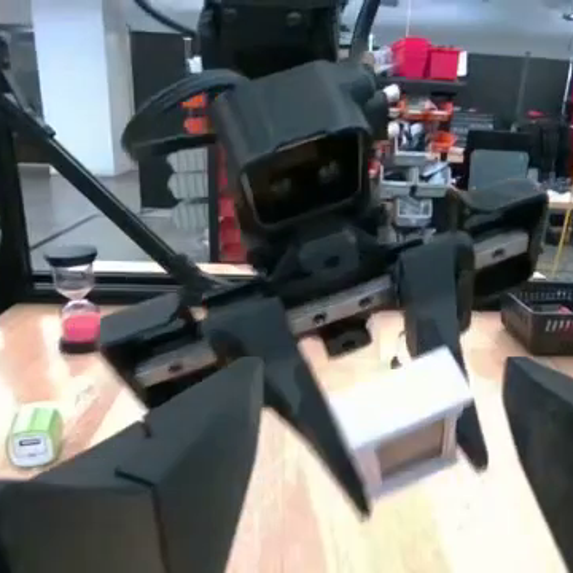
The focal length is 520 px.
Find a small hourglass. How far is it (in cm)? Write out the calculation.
Position in the image: (69, 260)
Opposite edges: (70, 245), (76, 352)
Apparent size = sqrt((76 - 70)^2 + (352 - 245)^2) = 107 px
Actual size ≈ 10.3 cm
Depth = focal length * actual size / apparent size = 520 * 10.3 / 107 = 50.1 cm
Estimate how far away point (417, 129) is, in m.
2.109
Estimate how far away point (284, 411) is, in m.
0.171
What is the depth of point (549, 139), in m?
3.735
